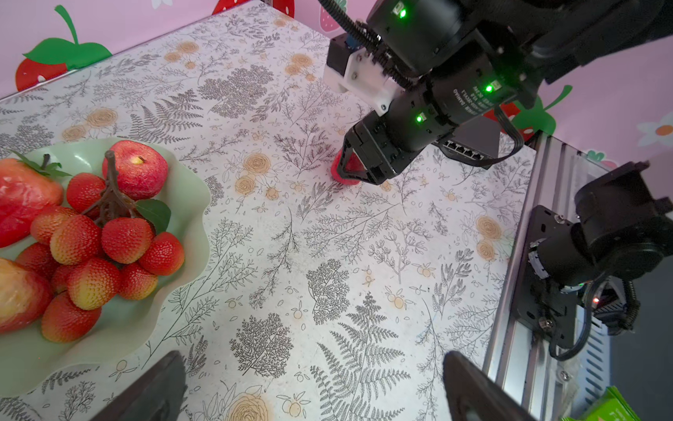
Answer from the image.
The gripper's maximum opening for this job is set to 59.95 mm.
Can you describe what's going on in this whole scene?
A black robot arm with glowing green lights reaches over a table covered in a botanical-patterned cloth, with a small red object by its gripper. On the left is a pale green bowl filled with red fruit, which may be artificial. Pink panels with fruit and flower decorations surround the table, and part of another arm is visible on the right.

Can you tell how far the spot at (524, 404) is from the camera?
It's about 0.293 m away.

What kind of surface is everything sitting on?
A white cloth with plant and flower patterns

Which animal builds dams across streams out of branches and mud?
The beaver

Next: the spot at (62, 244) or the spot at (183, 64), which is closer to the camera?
It looks like the spot at (62, 244) is nearer.

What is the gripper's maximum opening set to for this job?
The gripper's maximum opening is set to 59.95 mm.

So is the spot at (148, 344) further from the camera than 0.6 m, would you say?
no

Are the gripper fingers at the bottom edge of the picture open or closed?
The gripper is open, with its two fingers spread well apart.

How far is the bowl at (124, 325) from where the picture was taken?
About 0.232 m from the camera.

